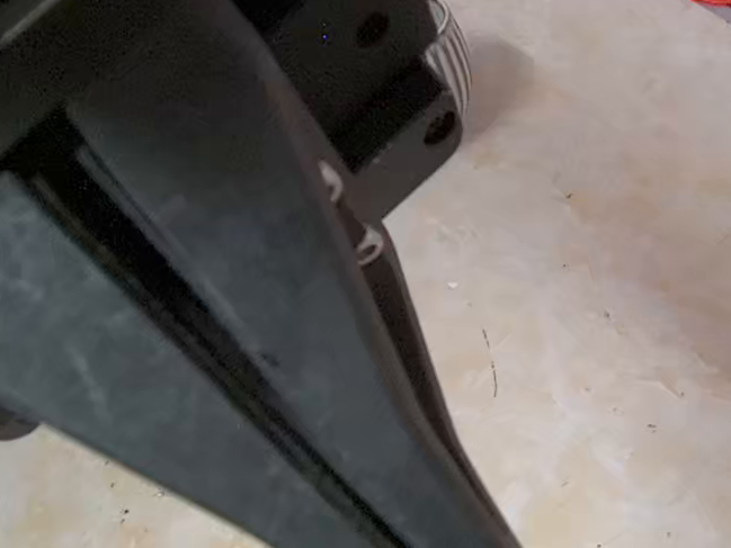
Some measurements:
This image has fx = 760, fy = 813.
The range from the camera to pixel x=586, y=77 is 58 cm.
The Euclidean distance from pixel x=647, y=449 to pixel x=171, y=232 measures 34 cm.
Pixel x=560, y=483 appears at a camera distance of 37 cm.
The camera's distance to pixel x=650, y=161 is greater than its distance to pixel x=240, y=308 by 42 cm.
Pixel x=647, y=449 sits 37 cm from the camera.
